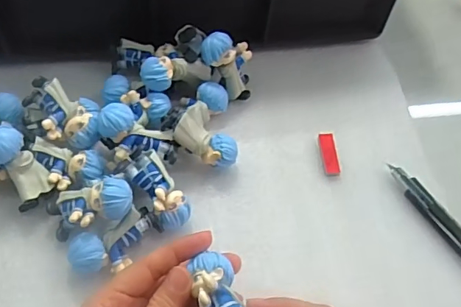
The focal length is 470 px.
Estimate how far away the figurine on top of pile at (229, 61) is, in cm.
40.3
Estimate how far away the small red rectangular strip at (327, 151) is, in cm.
38.1
